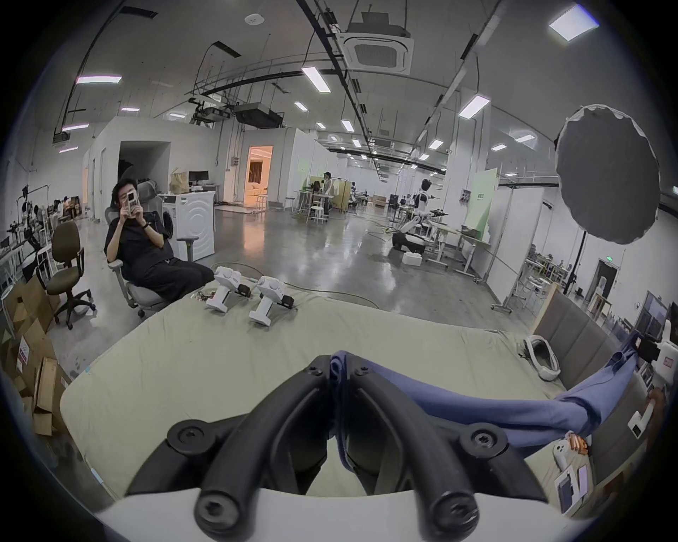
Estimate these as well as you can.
Input: What distance is the white washing machine near column 194, row 223 from the camera at? Report lengths in meters.
Output: 1.88 metres
Input: What distance is pixel column 319, row 136 from the camera at? Report lengths in meters.
Output: 6.47 metres
Input: What distance is pixel column 328, row 249 from the camera at? Report lengths in meters.
Output: 3.35 metres
Input: What distance is pixel column 411, row 285 from the camera at? Report lengths in meters.
Output: 2.56 metres
Input: What distance is pixel column 326, row 273 from the camera at? Report lengths in meters.
Output: 2.45 metres
